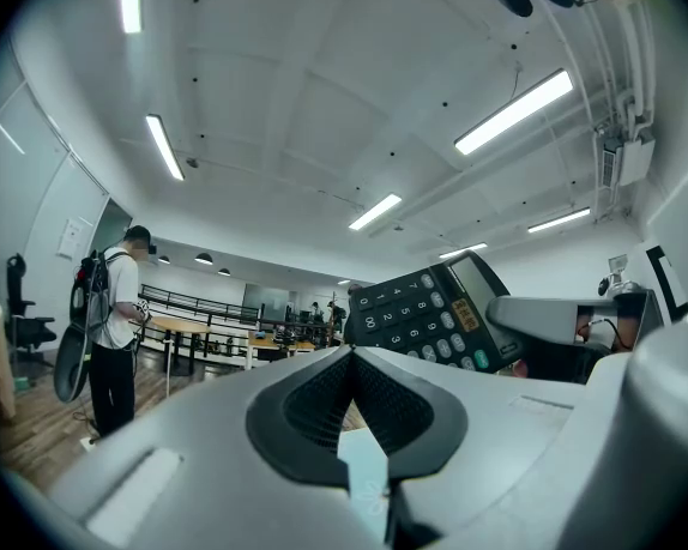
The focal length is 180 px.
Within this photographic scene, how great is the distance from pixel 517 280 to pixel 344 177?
4.825 m

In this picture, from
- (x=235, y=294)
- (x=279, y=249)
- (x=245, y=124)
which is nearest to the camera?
(x=245, y=124)

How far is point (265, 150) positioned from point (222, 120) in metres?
0.832

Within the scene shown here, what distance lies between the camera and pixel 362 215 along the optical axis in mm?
2658

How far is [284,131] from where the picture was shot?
2.091 metres

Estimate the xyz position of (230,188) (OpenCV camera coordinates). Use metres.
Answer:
(-2.485, -1.829, 3.317)

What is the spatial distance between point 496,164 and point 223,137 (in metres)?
4.273

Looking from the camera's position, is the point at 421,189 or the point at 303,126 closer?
the point at 303,126

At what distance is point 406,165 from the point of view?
2488 millimetres

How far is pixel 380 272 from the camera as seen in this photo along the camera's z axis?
483.8 cm

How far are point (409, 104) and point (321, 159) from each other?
158.6cm

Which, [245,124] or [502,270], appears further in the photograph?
[502,270]

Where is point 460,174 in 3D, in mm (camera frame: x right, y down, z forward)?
(1857, -1575, 2289)

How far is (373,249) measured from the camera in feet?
15.880

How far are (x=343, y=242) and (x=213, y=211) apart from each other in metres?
3.022

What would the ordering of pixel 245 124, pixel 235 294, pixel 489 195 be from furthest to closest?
pixel 235 294 → pixel 489 195 → pixel 245 124

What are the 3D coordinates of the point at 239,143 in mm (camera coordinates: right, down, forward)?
(-1723, -2087, 2252)

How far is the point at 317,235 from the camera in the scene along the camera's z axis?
4162 millimetres

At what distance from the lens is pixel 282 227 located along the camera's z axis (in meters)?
3.811

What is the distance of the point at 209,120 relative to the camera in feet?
5.774

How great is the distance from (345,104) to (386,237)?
3466 mm

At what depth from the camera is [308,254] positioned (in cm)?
402.9

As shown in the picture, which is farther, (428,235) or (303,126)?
(428,235)
